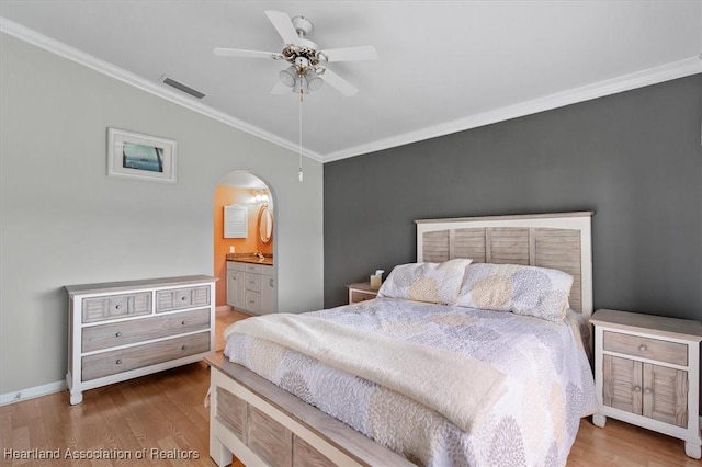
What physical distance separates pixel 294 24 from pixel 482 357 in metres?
2.26

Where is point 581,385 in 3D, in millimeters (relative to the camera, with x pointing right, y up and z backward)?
(1415, -931, -2020)

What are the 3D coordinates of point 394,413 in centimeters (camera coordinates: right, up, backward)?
(15, -64, -117)

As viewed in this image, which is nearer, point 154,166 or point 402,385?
point 402,385

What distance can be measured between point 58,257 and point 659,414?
4.52 meters

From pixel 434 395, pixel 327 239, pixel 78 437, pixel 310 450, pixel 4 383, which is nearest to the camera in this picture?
pixel 434 395

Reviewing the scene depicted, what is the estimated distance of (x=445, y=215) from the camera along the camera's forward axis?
3506 millimetres

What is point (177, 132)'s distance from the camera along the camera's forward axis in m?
3.48

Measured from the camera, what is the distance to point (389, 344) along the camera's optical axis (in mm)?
1491

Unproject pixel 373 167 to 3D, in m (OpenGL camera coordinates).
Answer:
(0.29, 0.85, -4.23)

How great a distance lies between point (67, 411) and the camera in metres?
2.44

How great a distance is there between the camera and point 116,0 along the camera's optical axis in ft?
7.33

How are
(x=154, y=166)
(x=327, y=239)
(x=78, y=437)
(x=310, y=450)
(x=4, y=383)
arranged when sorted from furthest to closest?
1. (x=327, y=239)
2. (x=154, y=166)
3. (x=4, y=383)
4. (x=78, y=437)
5. (x=310, y=450)

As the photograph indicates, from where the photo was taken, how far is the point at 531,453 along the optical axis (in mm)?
1251

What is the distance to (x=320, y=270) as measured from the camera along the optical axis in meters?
4.86

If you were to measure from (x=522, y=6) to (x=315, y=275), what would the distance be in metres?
3.79

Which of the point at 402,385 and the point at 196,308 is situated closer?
the point at 402,385

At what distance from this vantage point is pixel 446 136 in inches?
138

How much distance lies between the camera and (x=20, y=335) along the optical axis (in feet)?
8.66

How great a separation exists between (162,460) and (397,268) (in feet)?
7.36

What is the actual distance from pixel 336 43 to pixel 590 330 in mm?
2814

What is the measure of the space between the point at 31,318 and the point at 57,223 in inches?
31.4

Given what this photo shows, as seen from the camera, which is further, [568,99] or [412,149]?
[412,149]
